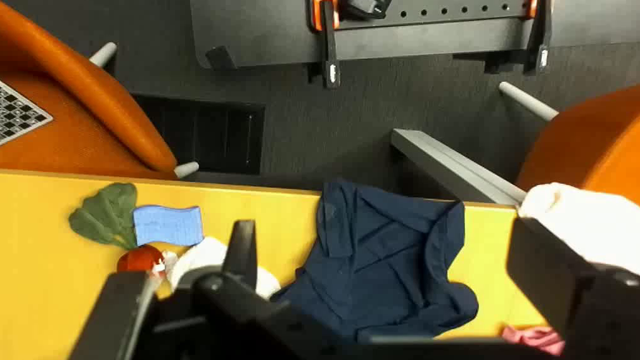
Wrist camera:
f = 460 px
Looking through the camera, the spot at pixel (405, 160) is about 65.1 inches away.
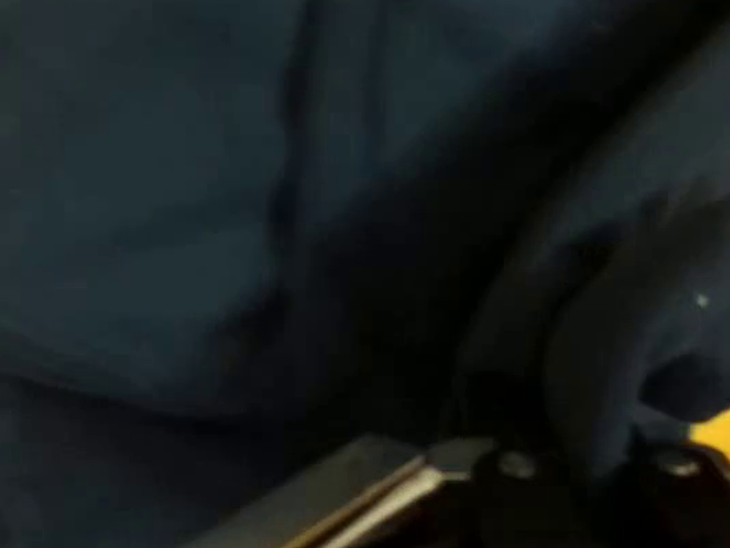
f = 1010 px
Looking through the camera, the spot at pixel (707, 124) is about 5.7 inches away.
